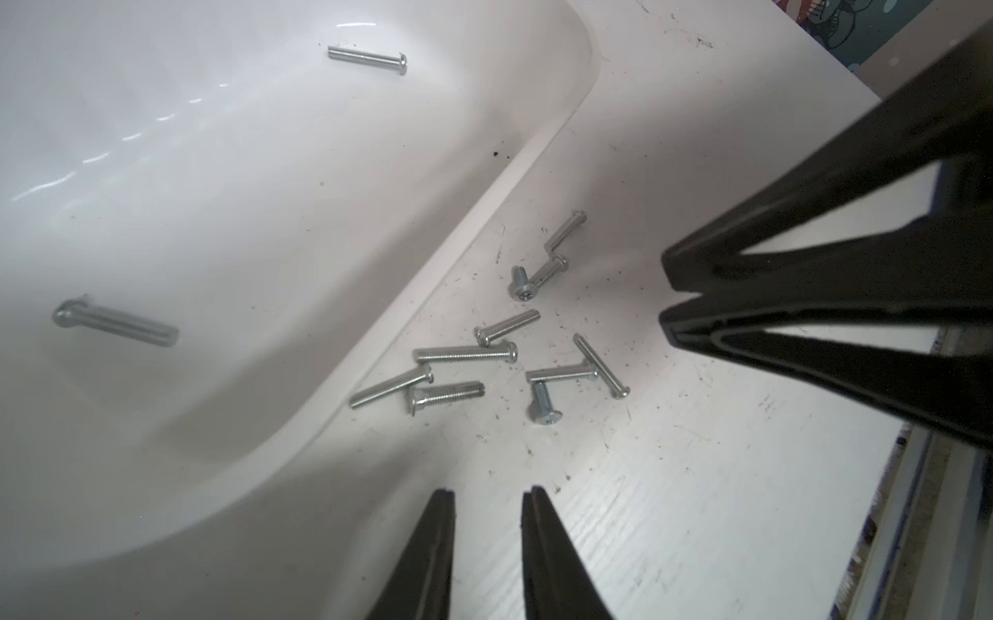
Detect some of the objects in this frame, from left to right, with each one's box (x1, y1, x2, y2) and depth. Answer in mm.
- silver metal screw: [52, 295, 179, 347]; 123 mm
- silver metal screw: [327, 45, 408, 75]; 204 mm
- silver metal screw: [349, 364, 434, 409]; 144 mm
- silver metal screw: [408, 381, 485, 415]; 138 mm
- silver metal screw: [413, 342, 518, 363]; 157 mm
- silver metal screw: [474, 309, 540, 347]; 157 mm
- silver metal screw: [511, 266, 537, 302]; 169 mm
- silver metal screw: [525, 362, 599, 384]; 166 mm
- silver metal screw: [529, 253, 568, 290]; 180 mm
- silver metal screw: [532, 382, 562, 425]; 152 mm

